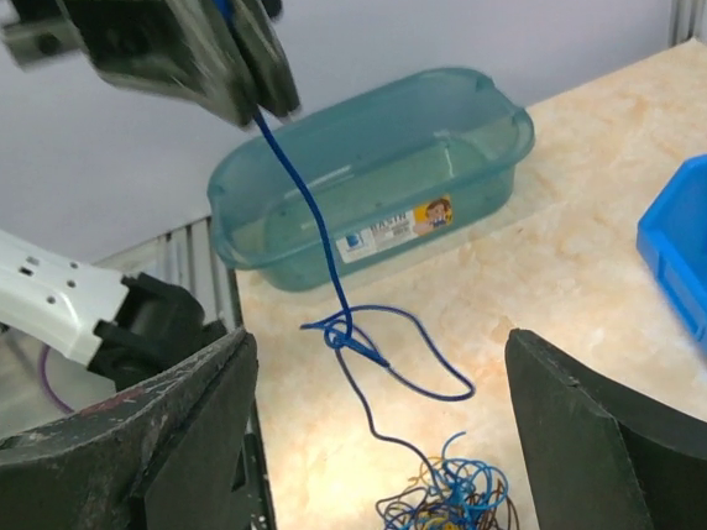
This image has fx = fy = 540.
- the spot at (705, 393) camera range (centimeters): 38.7
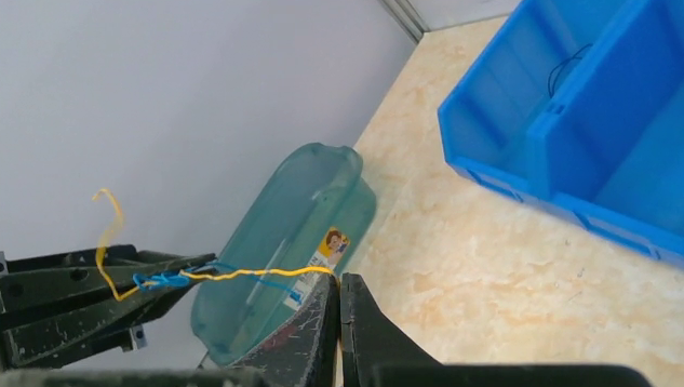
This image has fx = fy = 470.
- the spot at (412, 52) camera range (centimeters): 99.0
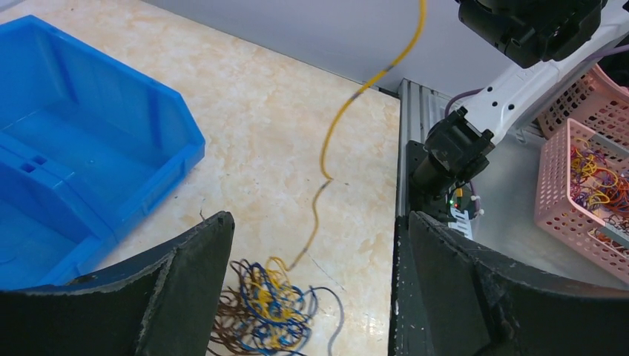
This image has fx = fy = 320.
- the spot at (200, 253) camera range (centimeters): 11.0
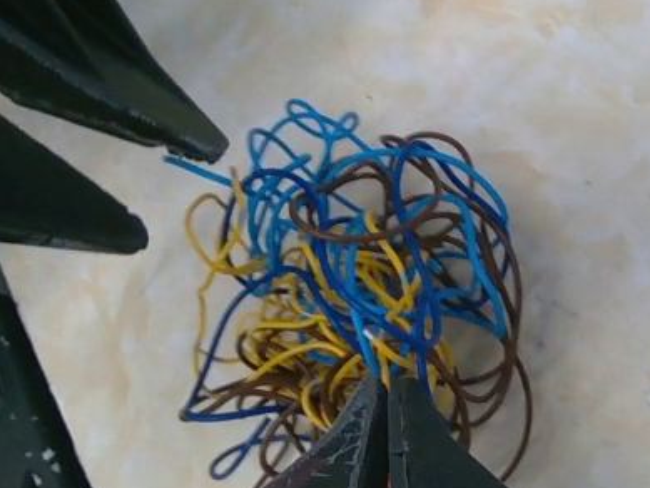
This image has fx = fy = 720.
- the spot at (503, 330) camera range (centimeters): 19.2
